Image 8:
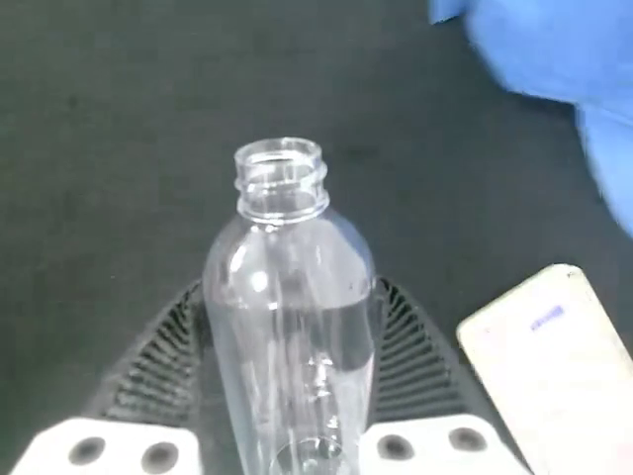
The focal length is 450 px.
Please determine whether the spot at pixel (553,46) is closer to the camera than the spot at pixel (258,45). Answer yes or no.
yes
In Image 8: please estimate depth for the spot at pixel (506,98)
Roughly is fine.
0.25m
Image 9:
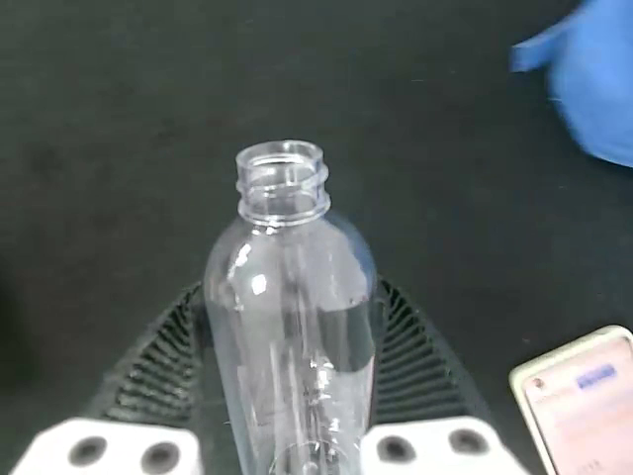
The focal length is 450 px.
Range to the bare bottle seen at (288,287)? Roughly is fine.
0.11m
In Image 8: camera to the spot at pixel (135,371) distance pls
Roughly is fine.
0.09m
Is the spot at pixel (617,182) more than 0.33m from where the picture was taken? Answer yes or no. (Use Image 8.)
no
